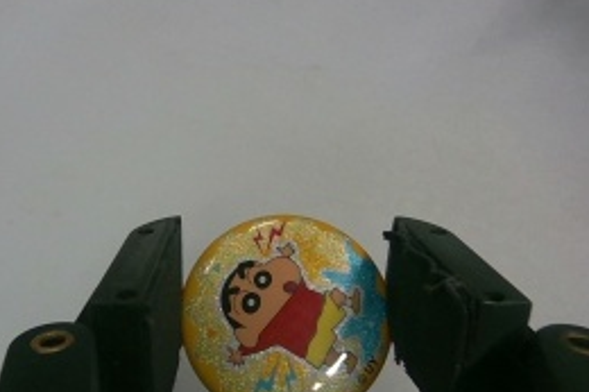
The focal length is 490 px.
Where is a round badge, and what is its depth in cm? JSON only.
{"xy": [284, 304], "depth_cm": 8.9}
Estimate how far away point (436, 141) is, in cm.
21.3
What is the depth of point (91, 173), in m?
0.209
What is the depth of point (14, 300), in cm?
17.7
